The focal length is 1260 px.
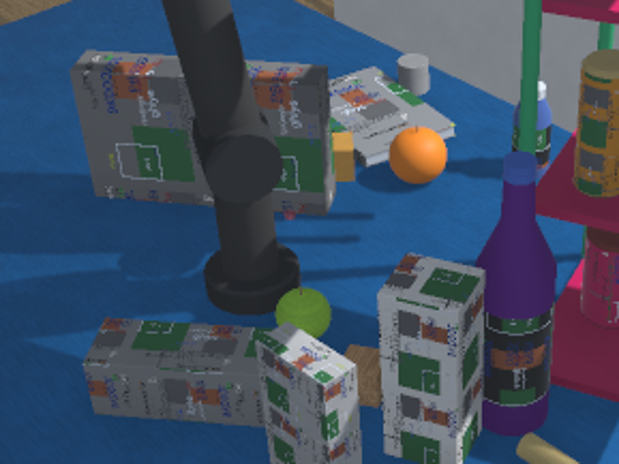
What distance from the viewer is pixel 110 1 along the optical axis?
2184 mm

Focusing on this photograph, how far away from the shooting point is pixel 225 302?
4.722ft

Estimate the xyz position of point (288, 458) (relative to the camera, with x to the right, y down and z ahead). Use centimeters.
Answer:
(-2.1, 21.6, 119.6)

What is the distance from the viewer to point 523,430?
124.9cm

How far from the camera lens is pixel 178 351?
128.8 cm

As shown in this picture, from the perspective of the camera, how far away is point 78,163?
175.0 cm

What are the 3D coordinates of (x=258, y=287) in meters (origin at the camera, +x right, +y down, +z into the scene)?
(-0.058, 0.063, 1.430)

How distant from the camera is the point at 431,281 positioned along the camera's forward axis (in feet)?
3.741

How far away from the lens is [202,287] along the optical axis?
58.90 inches

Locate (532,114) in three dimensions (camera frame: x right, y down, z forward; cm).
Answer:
(20.1, -10.6, 114.3)

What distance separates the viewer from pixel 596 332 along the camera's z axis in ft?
4.458

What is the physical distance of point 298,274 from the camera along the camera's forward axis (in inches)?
57.59
